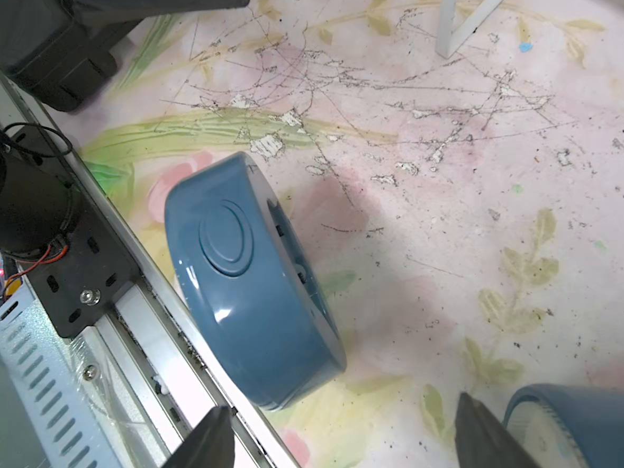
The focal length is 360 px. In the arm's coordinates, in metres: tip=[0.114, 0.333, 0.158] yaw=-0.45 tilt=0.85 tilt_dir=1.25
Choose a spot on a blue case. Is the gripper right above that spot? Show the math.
Blue case: pixel (253, 294)
Spot straight below the gripper: (376, 394)
Offset right in the picture ≈ -0.038 m
Offset up in the picture ≈ 0.037 m
Picture right, in the arm's axes = (cos(yaw), sin(yaw)) = (cos(-0.45), sin(-0.45)) = (0.900, -0.435)
Picture up, in the arm's axes = (-sin(yaw), cos(yaw)) = (0.435, 0.900)
Move = offset right * picture right + offset up * picture up = -0.038 * (0.900, -0.435) + 0.037 * (0.435, 0.900) = (-0.018, 0.050) m
Target = tip + move = (0.114, 0.333) + (-0.018, 0.050) = (0.096, 0.383) m
Length of the move = sqrt((-0.018)^2 + 0.050^2) = 0.053 m
Lined up (within 0.02 m)? 0.053 >= 0.02, so no
